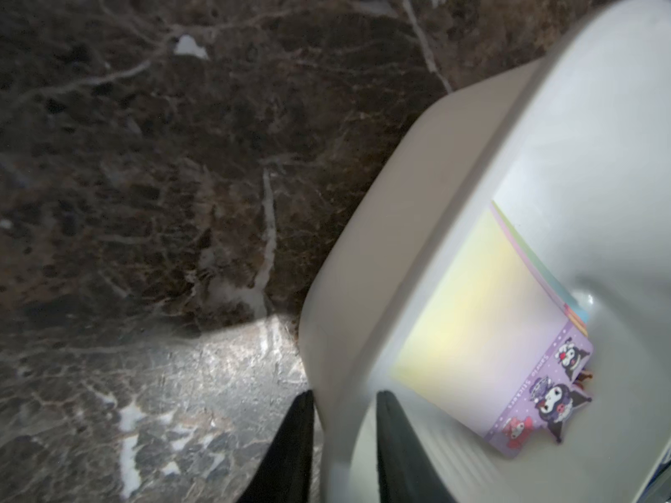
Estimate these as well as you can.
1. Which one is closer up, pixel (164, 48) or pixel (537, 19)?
Pixel (164, 48)
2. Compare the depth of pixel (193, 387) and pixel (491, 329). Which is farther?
Pixel (491, 329)
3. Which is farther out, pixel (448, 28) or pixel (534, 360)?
Pixel (534, 360)
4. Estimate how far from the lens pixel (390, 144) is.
12.1 centimetres
